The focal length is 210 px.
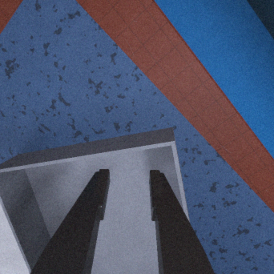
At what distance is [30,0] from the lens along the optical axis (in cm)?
19.5

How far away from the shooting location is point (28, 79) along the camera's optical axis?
0.219 m

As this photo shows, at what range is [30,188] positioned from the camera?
0.253 metres

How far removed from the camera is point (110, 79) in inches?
8.16

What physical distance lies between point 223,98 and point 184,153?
0.068 metres

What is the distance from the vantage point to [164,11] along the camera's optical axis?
2.389 feet

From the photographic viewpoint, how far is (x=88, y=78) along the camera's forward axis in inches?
8.27

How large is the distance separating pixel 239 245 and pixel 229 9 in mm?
753

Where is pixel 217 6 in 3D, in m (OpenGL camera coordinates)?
(0.278, 0.449, -0.703)

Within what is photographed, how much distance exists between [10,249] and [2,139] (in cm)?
16.0

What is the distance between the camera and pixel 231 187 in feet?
0.734

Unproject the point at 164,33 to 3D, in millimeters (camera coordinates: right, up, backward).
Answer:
(26, 96, -189)

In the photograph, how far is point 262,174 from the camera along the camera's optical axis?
21.6 cm

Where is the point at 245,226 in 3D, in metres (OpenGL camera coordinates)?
(0.122, -0.100, -0.235)

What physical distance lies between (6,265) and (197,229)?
0.272m

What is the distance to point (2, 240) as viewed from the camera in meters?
0.287
